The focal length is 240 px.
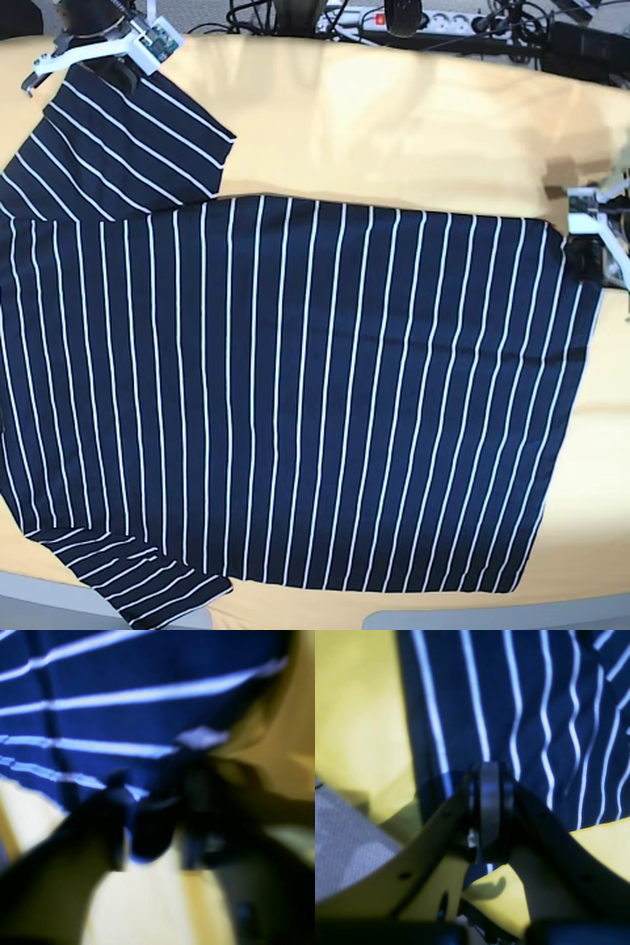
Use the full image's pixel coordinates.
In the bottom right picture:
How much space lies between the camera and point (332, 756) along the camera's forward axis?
117mm

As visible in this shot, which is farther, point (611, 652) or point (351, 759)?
point (611, 652)

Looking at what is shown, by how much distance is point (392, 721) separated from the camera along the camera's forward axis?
12.2cm

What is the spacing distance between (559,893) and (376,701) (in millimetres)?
113

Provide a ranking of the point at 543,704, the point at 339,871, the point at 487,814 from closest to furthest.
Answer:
the point at 487,814 → the point at 543,704 → the point at 339,871

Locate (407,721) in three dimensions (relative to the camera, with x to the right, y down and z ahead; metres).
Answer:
(-0.032, -0.033, 0.125)

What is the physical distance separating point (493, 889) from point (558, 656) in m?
0.165

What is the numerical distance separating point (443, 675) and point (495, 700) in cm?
3.3

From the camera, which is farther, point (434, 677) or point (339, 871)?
point (339, 871)

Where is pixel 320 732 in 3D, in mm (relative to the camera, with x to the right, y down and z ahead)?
(-68, -25, 113)

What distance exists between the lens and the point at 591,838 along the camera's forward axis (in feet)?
0.675

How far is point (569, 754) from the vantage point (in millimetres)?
175

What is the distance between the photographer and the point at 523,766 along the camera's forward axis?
0.159 m

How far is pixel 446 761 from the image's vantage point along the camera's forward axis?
0.136m

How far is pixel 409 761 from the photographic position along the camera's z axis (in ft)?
0.423

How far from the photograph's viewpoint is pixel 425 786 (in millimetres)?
134

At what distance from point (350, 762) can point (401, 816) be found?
0.119ft
